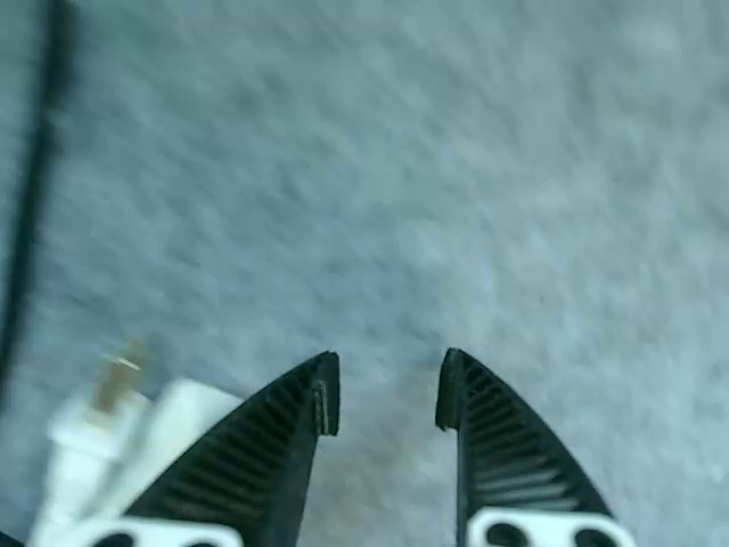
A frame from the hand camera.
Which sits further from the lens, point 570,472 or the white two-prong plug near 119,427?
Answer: Probably the white two-prong plug near 119,427.
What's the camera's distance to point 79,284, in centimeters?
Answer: Close to 13.6 centimeters.
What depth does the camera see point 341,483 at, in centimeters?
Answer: About 15.2 centimeters.
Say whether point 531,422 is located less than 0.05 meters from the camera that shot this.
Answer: Nope.
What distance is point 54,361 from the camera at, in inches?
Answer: Maybe 5.5 inches.
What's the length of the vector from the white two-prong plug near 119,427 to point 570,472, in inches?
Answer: That's roughly 4.4 inches.
